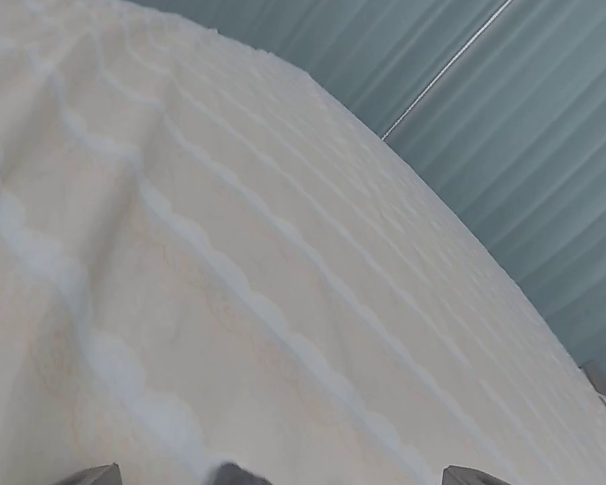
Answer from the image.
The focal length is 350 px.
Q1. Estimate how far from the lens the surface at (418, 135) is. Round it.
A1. 1.29 metres

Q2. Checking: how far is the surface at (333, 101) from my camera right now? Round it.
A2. 0.96 metres

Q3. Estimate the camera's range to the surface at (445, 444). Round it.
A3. 0.19 metres

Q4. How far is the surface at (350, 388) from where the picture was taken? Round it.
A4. 0.17 metres

